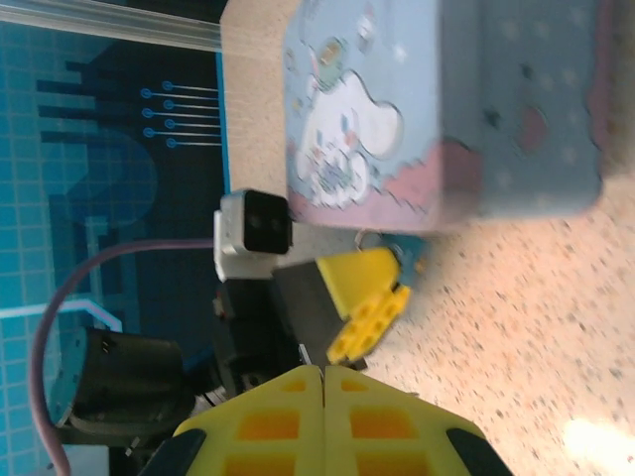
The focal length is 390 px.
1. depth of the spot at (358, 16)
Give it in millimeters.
154 mm
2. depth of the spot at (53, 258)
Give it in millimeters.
656 mm
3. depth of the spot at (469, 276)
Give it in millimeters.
226 mm
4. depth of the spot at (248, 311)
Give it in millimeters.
214 mm
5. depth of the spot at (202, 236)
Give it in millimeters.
770 mm
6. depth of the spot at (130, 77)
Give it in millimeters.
712 mm
